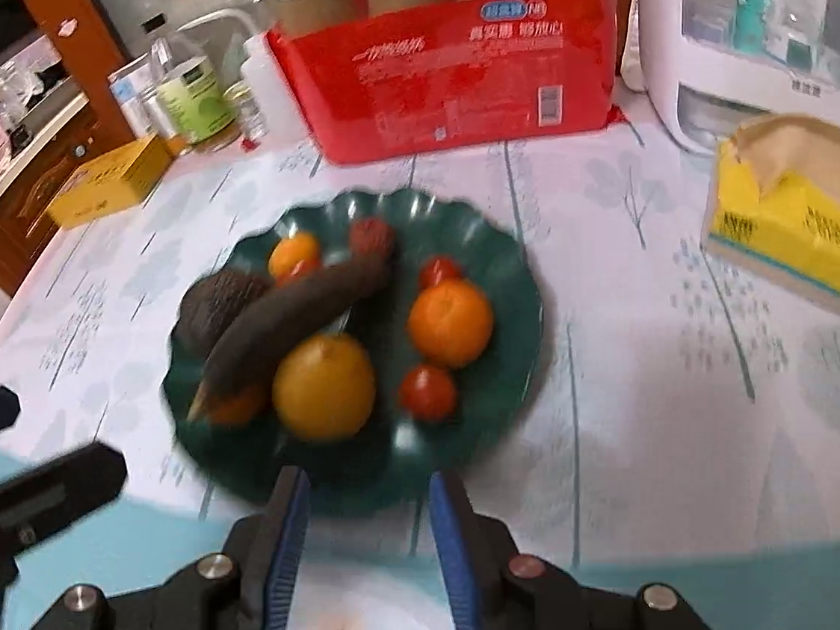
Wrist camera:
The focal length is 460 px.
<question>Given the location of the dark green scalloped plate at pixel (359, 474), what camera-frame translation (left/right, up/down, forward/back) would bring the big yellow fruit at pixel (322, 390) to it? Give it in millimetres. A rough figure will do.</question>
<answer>right: 18 millimeters, down: 44 millimeters and forward: 8 millimeters</answer>
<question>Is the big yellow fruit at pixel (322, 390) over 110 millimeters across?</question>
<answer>no</answer>
